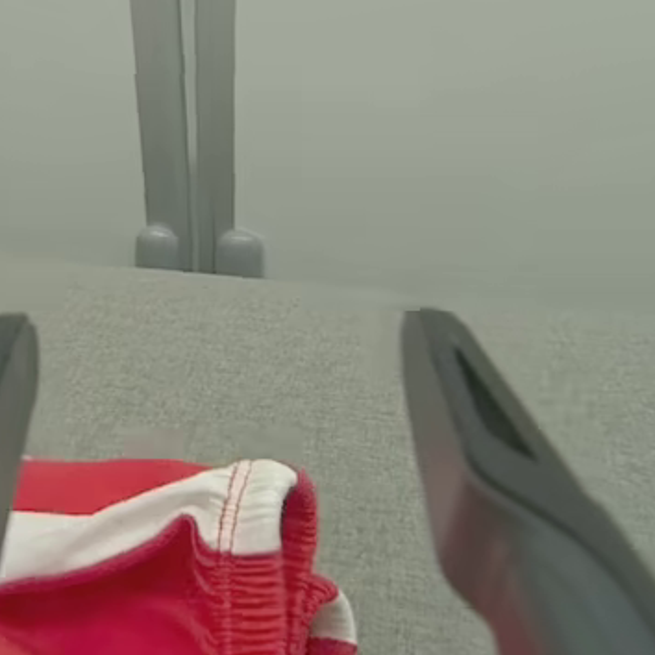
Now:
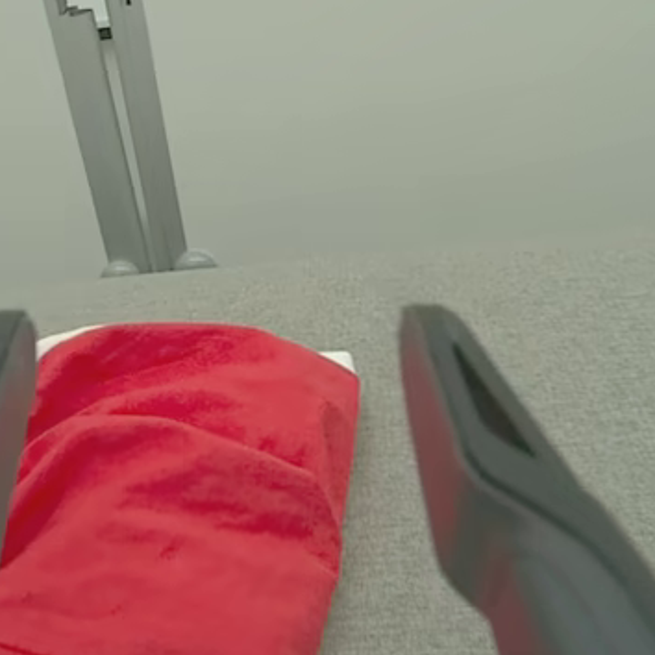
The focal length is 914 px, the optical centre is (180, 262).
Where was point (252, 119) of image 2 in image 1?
[333, 99]
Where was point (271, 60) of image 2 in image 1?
[367, 37]
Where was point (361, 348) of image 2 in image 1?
hidden
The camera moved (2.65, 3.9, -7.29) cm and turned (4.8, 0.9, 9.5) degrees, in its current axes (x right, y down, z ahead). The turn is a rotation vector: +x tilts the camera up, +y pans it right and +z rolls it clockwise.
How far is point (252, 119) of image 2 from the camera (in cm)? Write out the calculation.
Same point in image 1: (333, 99)
Lens distortion: small
Corrected for the turn = (333, 99) rotated by (-4.8, -0.9, -9.5) degrees = (294, 156)
Parallax in x = 294 − 252 = 42 px
Pixels from centre = 294 − 180 = 114 px
Depth = (focal length × move right − pixels from centre × move ahead) / parallax = (914 × 2.65 − 114 × (-7.29)) / 42 = (2422.1 − (-831.06)) / 42 = 3253.16 / 42 = 77.5 cm
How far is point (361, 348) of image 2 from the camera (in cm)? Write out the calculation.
Same point in image 1: hidden, so can't triangulate
Depth by eye ≈ 39.5 cm
